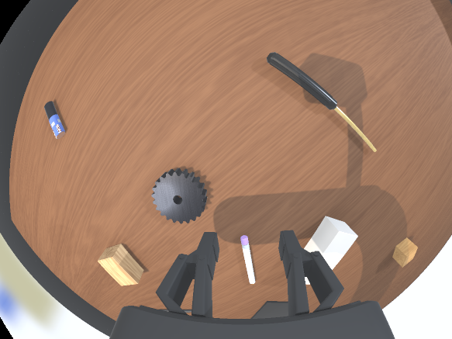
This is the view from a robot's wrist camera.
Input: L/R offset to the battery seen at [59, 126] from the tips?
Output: left by 21.5 centimeters
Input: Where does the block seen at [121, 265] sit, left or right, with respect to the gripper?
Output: left
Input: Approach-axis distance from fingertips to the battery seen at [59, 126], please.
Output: 1.6 centimeters
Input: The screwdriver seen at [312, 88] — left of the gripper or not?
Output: nope
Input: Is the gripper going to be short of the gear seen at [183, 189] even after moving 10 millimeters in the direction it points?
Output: yep
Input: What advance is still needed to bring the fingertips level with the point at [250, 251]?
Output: 3.7 centimeters
